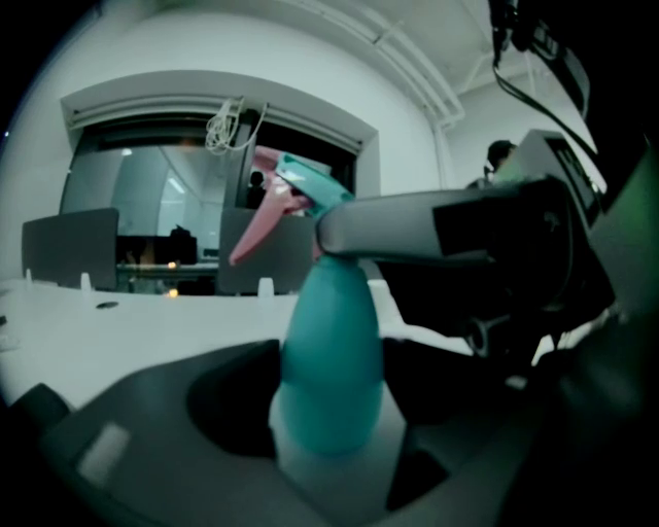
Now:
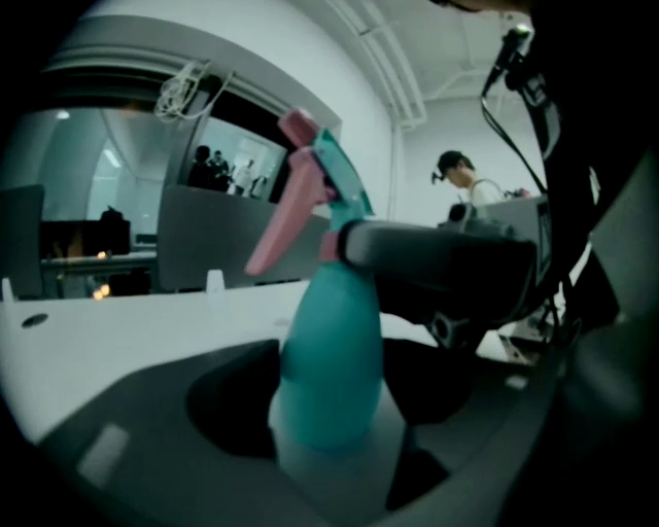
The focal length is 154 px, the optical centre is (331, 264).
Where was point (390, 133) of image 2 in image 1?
[431, 134]
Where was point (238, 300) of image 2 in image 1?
[285, 304]
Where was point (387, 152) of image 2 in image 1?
[432, 155]
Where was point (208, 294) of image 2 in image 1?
[259, 298]
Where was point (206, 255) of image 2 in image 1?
[259, 266]
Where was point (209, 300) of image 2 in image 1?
[259, 303]
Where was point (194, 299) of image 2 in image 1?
[246, 301]
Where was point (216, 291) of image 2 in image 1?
[267, 296]
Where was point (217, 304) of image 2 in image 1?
[266, 307]
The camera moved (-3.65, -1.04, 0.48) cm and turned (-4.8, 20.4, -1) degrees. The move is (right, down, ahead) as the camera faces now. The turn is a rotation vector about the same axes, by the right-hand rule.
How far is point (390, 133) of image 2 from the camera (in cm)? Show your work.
Same point in image 1: (431, 134)
Lens distortion: too large to triangulate
Estimated depth ≈ 160.3 cm
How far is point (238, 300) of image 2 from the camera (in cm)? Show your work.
Same point in image 1: (285, 304)
Lens distortion: too large to triangulate
Estimated depth ≈ 32.1 cm
